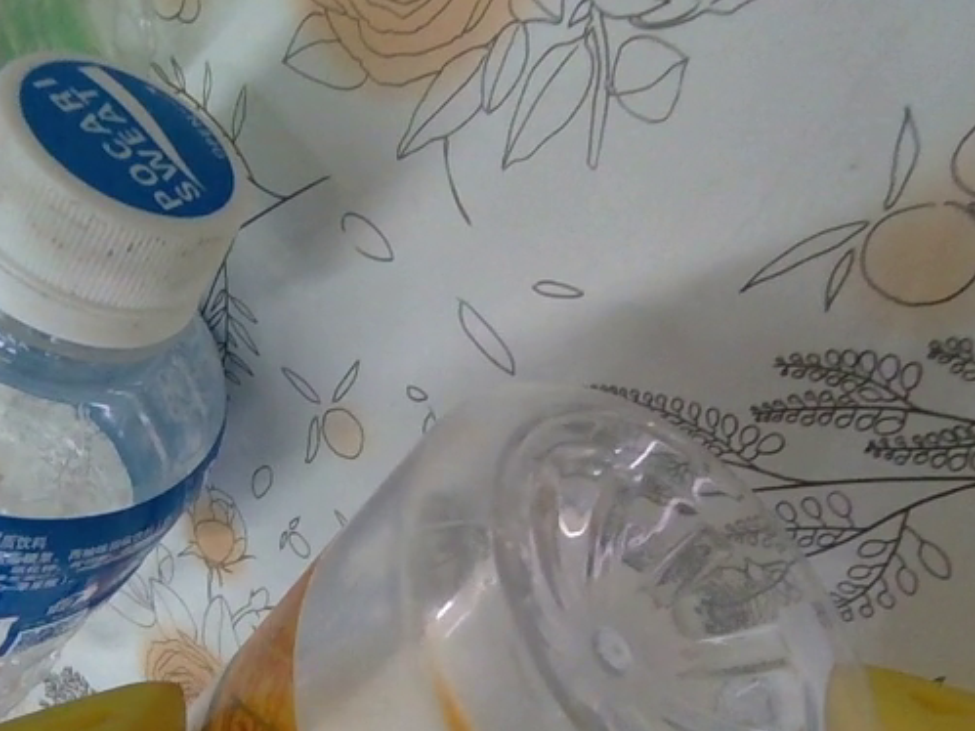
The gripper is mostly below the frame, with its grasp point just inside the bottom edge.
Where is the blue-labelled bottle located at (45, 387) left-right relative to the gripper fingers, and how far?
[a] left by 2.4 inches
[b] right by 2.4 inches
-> [a] left by 2.4 inches
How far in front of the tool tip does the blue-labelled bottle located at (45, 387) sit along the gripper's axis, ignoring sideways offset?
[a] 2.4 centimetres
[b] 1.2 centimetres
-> [a] 2.4 centimetres
